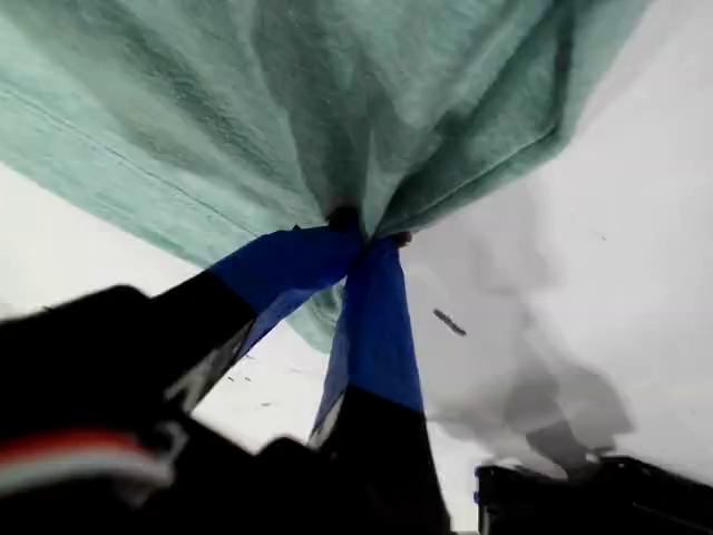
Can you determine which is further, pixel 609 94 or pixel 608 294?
pixel 608 294

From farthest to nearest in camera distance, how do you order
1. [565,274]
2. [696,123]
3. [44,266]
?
[44,266] > [565,274] > [696,123]

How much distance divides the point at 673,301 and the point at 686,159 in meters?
0.049

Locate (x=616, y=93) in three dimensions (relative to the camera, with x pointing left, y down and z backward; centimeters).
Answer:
(-5.2, -3.5, -10.9)

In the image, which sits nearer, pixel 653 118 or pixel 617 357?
pixel 653 118

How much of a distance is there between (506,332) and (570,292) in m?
0.030

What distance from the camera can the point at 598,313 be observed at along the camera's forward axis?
0.531 feet

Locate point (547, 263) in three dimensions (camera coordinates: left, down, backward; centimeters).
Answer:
(-5.4, -0.1, -15.1)

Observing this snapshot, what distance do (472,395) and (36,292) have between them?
0.187 meters

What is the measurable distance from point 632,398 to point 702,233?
8.1cm

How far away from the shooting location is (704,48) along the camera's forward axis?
9.9 centimetres

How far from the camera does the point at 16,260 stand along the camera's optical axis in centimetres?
21.5

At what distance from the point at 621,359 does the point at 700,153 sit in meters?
0.082

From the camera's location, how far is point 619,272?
147 millimetres

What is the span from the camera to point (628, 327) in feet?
0.534

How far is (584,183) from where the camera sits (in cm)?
12.7

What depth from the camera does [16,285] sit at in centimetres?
23.1

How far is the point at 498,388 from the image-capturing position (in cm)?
21.2

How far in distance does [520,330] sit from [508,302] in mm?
15

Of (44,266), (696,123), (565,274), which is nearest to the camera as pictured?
(696,123)

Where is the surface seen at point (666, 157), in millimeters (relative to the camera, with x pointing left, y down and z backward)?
(-66, -23, -116)

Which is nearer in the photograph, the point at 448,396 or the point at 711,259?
the point at 711,259

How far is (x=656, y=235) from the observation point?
0.438ft
